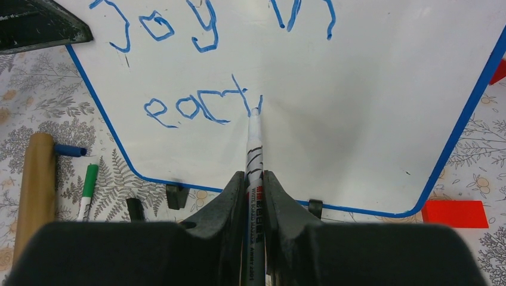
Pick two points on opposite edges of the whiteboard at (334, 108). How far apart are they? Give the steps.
Real span ≈ 30.0 cm
Opposite edges: (99, 108), (473, 108)
Apparent span = 473 − 99 = 374 px
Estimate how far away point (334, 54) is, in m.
0.163
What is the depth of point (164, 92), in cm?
21.4
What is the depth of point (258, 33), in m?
0.165
